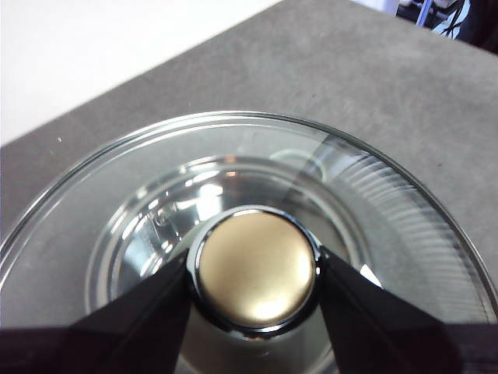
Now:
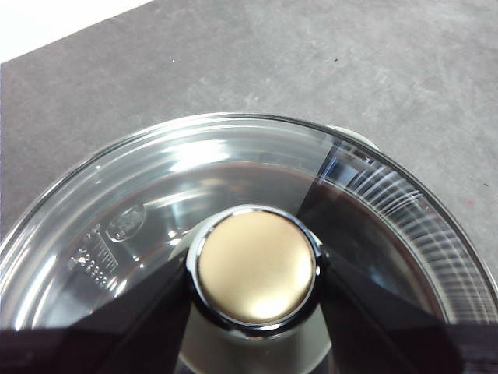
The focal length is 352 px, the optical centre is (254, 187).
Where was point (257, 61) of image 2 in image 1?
[252, 100]
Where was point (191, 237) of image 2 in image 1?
moved
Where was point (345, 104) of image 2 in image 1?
hidden
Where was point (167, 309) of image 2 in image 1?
on the gripper
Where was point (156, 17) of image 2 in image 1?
[175, 71]
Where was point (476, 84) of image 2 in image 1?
[425, 108]
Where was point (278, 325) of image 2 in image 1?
moved
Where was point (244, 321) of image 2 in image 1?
moved
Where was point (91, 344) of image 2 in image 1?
on the gripper
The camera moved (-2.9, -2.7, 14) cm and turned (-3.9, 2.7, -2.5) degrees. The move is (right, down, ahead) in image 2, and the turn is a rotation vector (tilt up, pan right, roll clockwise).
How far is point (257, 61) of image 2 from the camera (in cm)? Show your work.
In image 1: (252, 100)
Lens distortion: small
Corrected for the turn = (252, 100) rotated by (3.9, -2.7, 2.5) degrees = (240, 74)
Disparity in x = 240 - 257 = -17 px
Pixels from centre = 240 - 254 = -14 px
Depth = (focal length · move right - pixels from centre · move ahead) / disparity = (352 · (-2.9) - (-14) · 14) / (-17) = (-1020.8 - (-196)) / (-17) = -824.8 / (-17) = 48.5 cm
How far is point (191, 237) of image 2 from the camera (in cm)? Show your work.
In image 1: it moved, so can't triangulate
Estimated depth ≈ 14.2 cm
